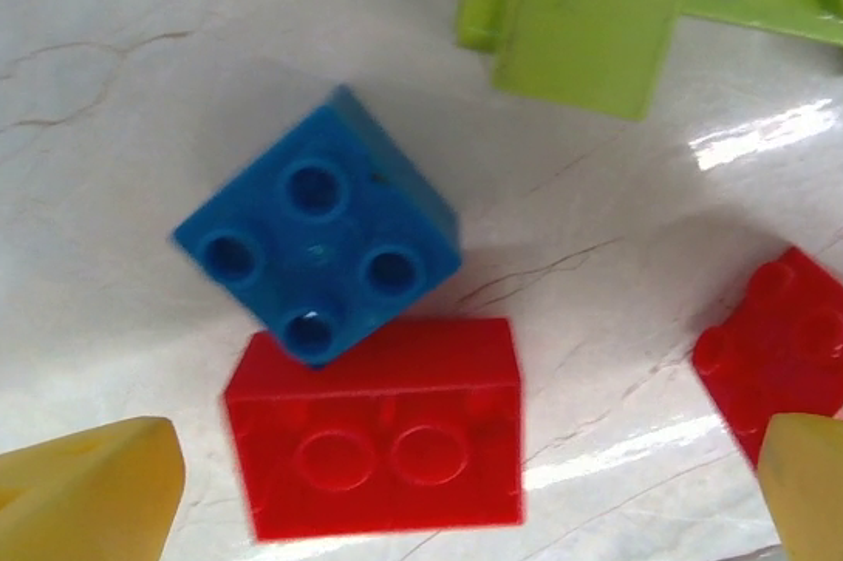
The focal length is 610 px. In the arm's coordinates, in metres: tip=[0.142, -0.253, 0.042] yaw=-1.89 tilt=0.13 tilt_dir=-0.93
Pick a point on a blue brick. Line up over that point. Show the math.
Blue brick: pixel (319, 224)
Spot straight below the gripper: (467, 427)
Gap right in the image ~ -0.021 m
Gap up in the image ~ 0.034 m
Image right, in the arm's axes = (cos(yaw), sin(yaw)) = (cos(-1.89), sin(-1.89)) = (-0.314, -0.949)
Image up, in the arm's axes = (-sin(yaw), cos(yaw)) = (0.949, -0.314)
Move = gap right * image right + gap up * image up = -0.021 * (-0.314, -0.949) + 0.034 * (0.949, -0.314) = (0.039, 0.009) m
Target = tip + move = (0.142, -0.253) + (0.039, 0.009) = (0.181, -0.244) m
Length of the move = sqrt(0.039**2 + 0.009**2) = 0.040 m
Lined up before moving (within 0.02 m)? 0.040 >= 0.02, so no
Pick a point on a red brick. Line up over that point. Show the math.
Red brick: pixel (379, 425)
Spot straight below the gripper: (467, 427)
Gap right in the image ~ -0.014 m
Gap up in the image ~ 0.001 m
Image right, in the arm's axes = (cos(yaw), sin(yaw)) = (cos(-1.89), sin(-1.89)) = (-0.314, -0.949)
Image up, in the arm's axes = (-sin(yaw), cos(yaw)) = (0.949, -0.314)
Move = gap right * image right + gap up * image up = -0.014 * (-0.314, -0.949) + 0.001 * (0.949, -0.314) = (0.005, 0.013) m
Target = tip + move = (0.142, -0.253) + (0.005, 0.013) = (0.147, -0.240) m
Length of the move = sqrt(0.005**2 + 0.013**2) = 0.014 m
Lined up before moving (within 0.02 m)? 0.014 < 0.02, so yes
